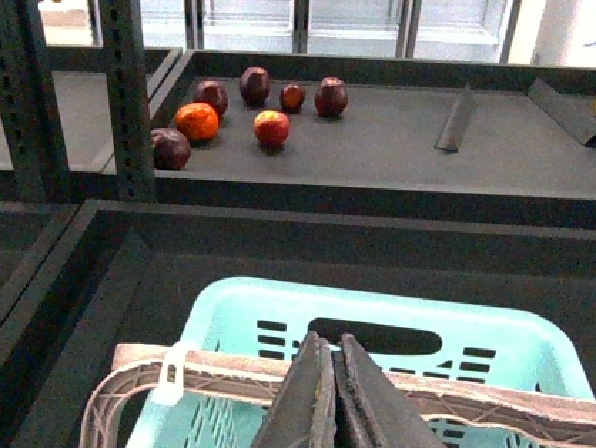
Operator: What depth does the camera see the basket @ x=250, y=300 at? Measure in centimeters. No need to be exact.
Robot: approx. 47 centimeters
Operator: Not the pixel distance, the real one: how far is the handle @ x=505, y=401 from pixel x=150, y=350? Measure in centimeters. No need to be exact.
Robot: approx. 15 centimeters
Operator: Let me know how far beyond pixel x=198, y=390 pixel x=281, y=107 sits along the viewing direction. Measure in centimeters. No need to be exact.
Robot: approx. 116 centimeters
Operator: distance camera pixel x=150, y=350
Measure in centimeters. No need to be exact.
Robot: approx. 26 centimeters
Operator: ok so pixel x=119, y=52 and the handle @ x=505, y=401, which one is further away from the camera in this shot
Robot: pixel x=119, y=52
